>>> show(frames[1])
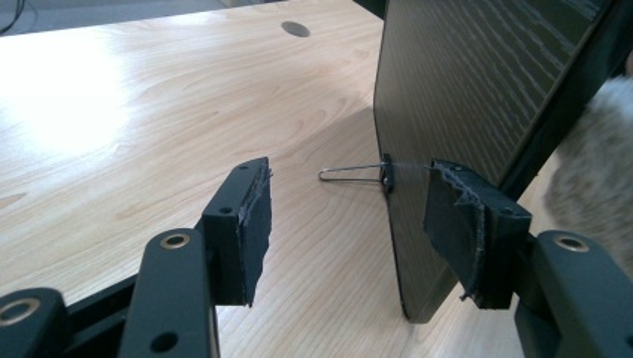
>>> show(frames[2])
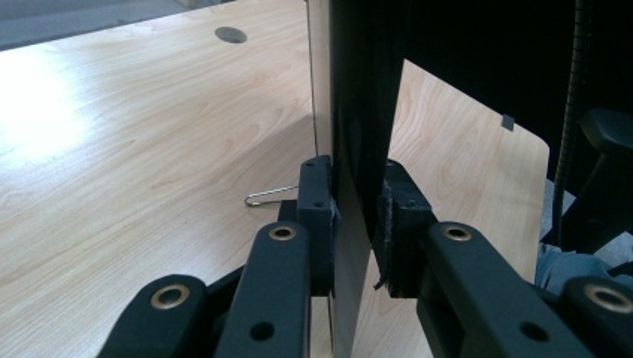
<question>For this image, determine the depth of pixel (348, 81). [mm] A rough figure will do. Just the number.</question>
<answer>68</answer>
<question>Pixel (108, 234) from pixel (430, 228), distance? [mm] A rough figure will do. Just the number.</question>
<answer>262</answer>
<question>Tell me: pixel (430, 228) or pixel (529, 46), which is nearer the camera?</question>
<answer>pixel (430, 228)</answer>
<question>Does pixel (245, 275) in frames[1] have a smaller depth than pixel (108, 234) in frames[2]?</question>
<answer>Yes</answer>
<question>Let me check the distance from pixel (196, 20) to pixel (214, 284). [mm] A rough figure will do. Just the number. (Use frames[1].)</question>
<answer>475</answer>
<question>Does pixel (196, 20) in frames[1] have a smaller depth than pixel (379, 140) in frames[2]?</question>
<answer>No</answer>
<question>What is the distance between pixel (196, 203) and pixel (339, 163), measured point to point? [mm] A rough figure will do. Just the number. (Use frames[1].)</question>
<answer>155</answer>
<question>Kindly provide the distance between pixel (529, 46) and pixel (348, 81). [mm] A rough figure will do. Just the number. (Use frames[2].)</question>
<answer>859</answer>
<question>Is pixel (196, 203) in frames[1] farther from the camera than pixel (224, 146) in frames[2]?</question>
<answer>No</answer>
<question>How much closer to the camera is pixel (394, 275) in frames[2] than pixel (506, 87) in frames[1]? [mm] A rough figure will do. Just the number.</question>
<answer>29</answer>
